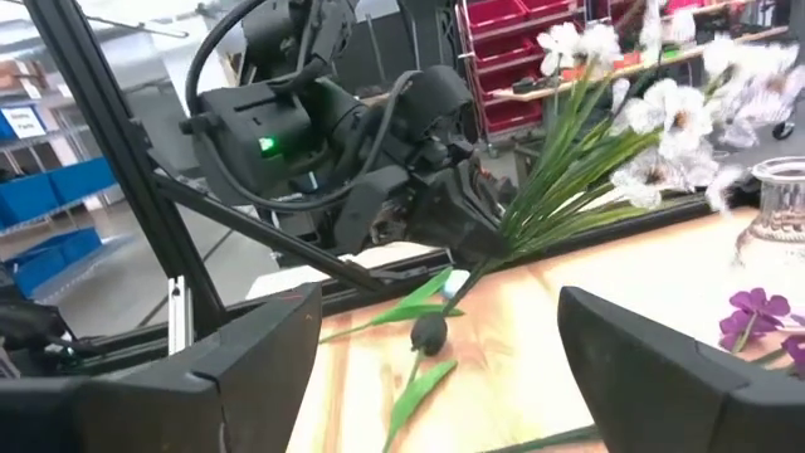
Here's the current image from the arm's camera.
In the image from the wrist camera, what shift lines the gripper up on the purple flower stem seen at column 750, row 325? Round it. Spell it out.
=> Right: twenty-six centimetres, down: thirteen centimetres.
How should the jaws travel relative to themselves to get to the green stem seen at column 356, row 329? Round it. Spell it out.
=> Left: seven centimetres, down: twenty-three centimetres, forward: thirty-three centimetres.
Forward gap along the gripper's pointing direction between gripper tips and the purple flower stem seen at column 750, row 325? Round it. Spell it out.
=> Eighteen centimetres.
